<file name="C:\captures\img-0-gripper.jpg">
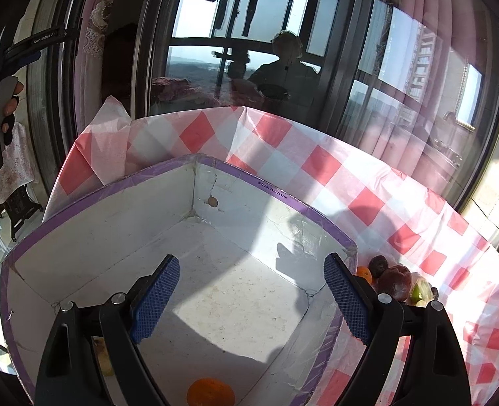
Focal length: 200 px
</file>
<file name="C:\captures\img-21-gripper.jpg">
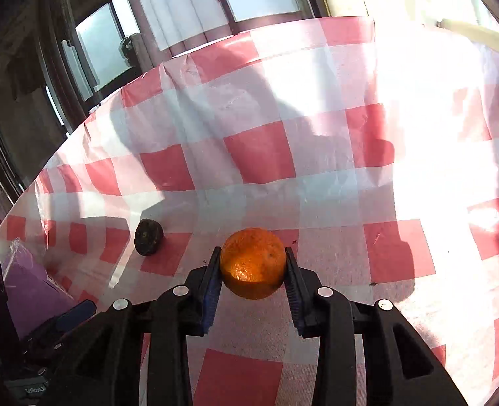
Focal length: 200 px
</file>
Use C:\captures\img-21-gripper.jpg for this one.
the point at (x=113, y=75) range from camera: 126.8 centimetres
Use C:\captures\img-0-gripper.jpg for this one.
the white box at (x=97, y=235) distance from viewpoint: 19.2 centimetres
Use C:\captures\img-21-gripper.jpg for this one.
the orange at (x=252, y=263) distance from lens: 9.8 centimetres
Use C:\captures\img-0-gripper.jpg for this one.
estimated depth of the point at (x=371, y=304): 6.4 centimetres
